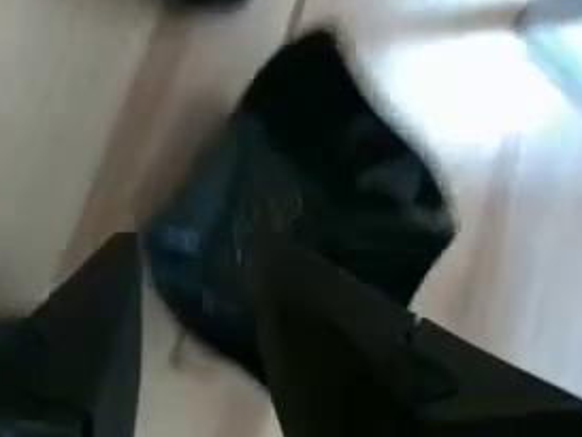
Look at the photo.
> What is the true 3D distance from the spot at column 180, row 9 to the spot at column 548, row 386, in centimetres? No need to be exact.
15 centimeters
> What is the true 3D distance from the spot at column 399, row 165 to the spot at column 444, row 363, in centimetres? No need to be exact.
15 centimeters
> What is the true 3D distance from the spot at column 516, row 231 to the spot at column 299, row 376, in centimetres? No need to be exact.
24 centimeters
> Is it the case that the spot at column 180, row 9 lies farther from the camera than the spot at column 299, row 376? Yes or no?
yes
> Along the viewing direction, how far away is the spot at column 516, row 231, in centimetres? No need to be exact.
31 centimeters
